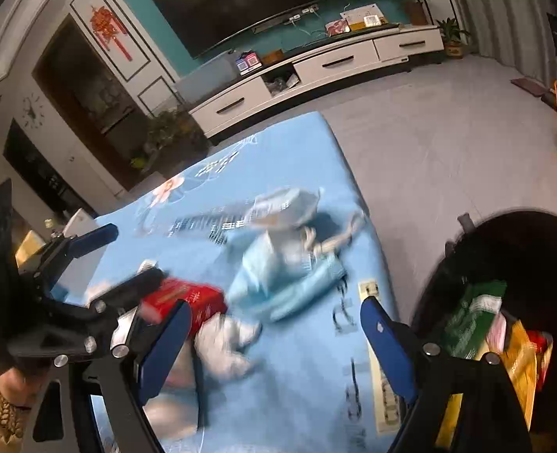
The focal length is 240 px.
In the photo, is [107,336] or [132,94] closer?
[107,336]

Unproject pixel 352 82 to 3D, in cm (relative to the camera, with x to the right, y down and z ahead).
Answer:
(53.7, -105.7, 147.8)

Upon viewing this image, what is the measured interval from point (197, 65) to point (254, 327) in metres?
2.060

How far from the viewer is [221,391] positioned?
0.158 meters

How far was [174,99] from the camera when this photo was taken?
1.742m

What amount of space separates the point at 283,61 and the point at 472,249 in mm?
1667

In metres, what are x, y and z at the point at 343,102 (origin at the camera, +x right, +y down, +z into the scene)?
(0.416, -0.794, 1.362)

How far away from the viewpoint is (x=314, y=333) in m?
0.161

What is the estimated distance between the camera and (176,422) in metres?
0.130

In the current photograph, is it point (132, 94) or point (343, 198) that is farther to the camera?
point (132, 94)

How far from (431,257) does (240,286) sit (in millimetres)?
581

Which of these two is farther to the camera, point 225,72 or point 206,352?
point 225,72

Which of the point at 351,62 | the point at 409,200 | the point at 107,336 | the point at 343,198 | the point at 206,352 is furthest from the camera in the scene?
the point at 351,62

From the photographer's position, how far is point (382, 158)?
0.882 meters

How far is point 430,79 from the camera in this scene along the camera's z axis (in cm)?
114.2

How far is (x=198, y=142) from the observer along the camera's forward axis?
65.62 inches

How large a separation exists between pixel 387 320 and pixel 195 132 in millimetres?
1847

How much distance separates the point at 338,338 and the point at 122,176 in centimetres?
309.0

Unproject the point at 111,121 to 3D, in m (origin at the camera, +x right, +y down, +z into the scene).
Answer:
(-2.394, -1.531, 2.614)

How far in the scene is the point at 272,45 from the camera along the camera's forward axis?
147.4 centimetres

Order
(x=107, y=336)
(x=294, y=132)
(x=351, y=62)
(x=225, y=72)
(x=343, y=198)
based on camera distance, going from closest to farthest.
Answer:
(x=107, y=336), (x=343, y=198), (x=294, y=132), (x=351, y=62), (x=225, y=72)

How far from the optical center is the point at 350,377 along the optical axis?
12.8 cm

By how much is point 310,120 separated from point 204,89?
5.200 feet
